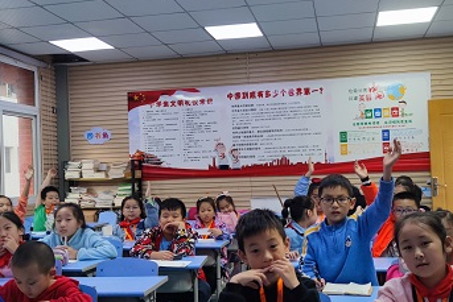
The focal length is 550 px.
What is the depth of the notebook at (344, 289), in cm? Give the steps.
Edge pixels: (323, 289), (372, 289)
Actual size ≈ 22.2 cm
Apparent size = 372 - 323 = 49 px
Depth = focal length × actual size / apparent size = 550 × 22.2 / 49 = 249.2 cm
